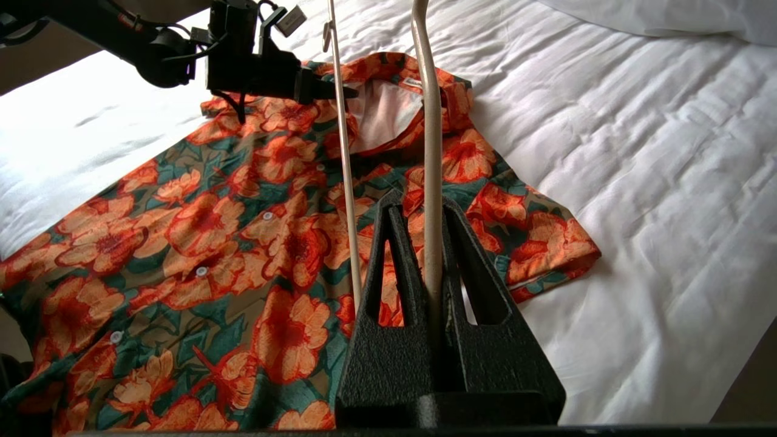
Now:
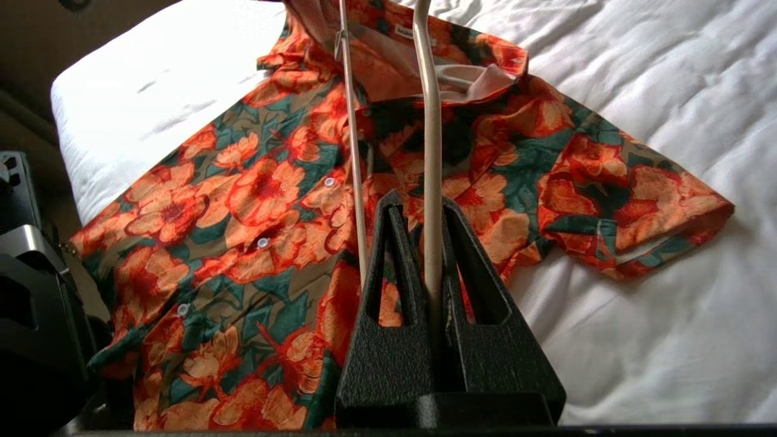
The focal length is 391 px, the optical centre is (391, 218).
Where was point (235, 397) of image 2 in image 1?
[167, 418]
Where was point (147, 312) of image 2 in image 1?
[76, 342]
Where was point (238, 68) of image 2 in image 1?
[183, 108]
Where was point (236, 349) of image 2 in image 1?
[170, 373]
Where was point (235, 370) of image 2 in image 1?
[169, 393]
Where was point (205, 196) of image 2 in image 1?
[144, 228]
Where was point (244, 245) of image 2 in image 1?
[182, 274]
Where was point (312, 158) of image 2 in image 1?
[252, 194]
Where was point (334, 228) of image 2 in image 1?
[270, 257]
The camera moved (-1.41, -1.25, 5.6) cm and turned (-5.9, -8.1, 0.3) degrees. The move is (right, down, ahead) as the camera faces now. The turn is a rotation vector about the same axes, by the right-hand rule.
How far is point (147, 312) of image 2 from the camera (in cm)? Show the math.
Match in image 1: (76, 342)
Lens distortion: small
Corrected for the turn = (76, 342) rotated by (5.9, 8.1, -0.3) degrees = (165, 291)
Disparity in y = 291 - 312 = -21 px
Pixels from centre = 291 - 218 = 73 px
Depth = (focal length * move down - pixels from centre * move ahead) / disparity = (391 * (-1.25) - 73 * 5.6) / (-21) = (-488.75 - 408.8) / (-21) = -897.55 / (-21) = 42.7 cm
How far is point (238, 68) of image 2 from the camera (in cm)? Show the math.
Match in image 1: (183, 108)
Lens distortion: small
Corrected for the turn = (183, 108) rotated by (5.9, 8.1, -0.3) degrees = (243, 72)
Disparity in x = 243 - 238 = 5 px, too small to triangulate
Depth by eye ≈ 65.4 cm
